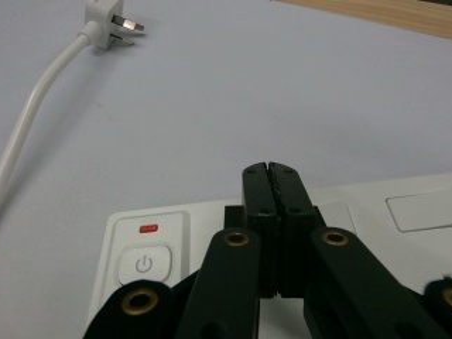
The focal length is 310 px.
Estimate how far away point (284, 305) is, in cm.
8.2
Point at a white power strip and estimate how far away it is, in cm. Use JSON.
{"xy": [444, 225], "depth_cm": 10.4}
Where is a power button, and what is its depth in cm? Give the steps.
Position in the image: (144, 264)
Edges: (119, 267), (170, 261)
Span in the image = sqrt((170 - 119)^2 + (267 - 261)^2) = 51 px
Real span: about 1.8 cm
Depth = focal length * real span / span in the image = 310 * 1.8 / 51 = 10.9 cm
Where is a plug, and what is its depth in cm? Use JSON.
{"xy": [105, 19], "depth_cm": 21.9}
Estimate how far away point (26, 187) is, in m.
0.164
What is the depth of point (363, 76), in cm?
19.7
